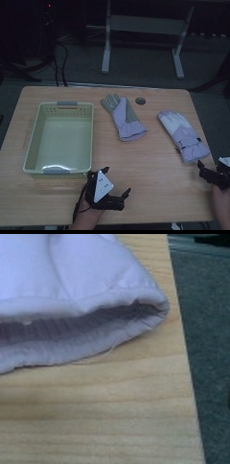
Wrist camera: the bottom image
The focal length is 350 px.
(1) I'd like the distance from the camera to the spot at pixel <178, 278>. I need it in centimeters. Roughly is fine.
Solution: About 117 centimeters.
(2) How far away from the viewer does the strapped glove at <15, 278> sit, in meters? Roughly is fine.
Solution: Roughly 0.12 meters from the viewpoint.
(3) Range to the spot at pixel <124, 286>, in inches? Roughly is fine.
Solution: Close to 5 inches.
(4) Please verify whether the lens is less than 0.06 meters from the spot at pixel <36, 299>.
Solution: nope
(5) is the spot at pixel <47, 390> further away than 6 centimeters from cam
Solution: yep
